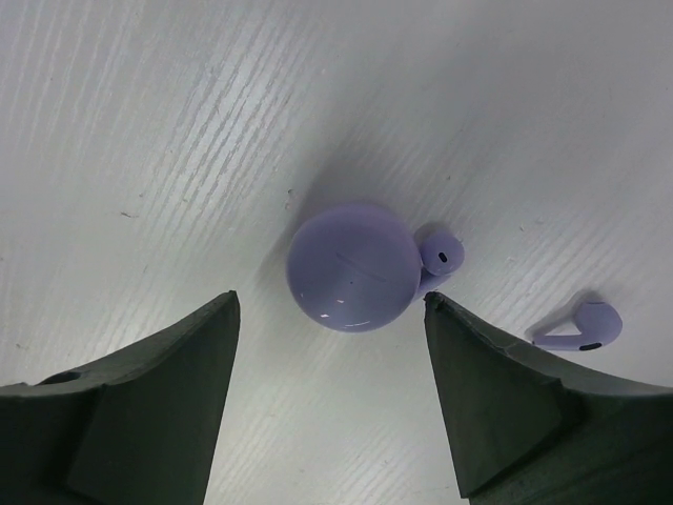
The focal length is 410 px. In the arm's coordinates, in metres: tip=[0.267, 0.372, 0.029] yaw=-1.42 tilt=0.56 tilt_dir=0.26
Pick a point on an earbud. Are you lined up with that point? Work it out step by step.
Earbud: pixel (596, 320)
Where the gripper would land: (331, 300)
Offset right in the picture ~ 0.102 m
Offset up in the picture ~ -0.009 m
Picture right, in the arm's axes = (cos(yaw), sin(yaw)) = (cos(-1.42), sin(-1.42)) = (0.150, -0.989)
Picture up, in the arm's axes = (-sin(yaw), cos(yaw)) = (0.989, 0.150)
Move = offset right * picture right + offset up * picture up = 0.102 * (0.150, -0.989) + (-0.009) * (0.989, 0.150) = (0.006, -0.102) m
Target = tip + move = (0.267, 0.372) + (0.006, -0.102) = (0.273, 0.270) m
Length of the move = sqrt(0.006**2 + (-0.102)**2) = 0.102 m
Lined up (within 0.02 m)? 0.102 >= 0.02, so no
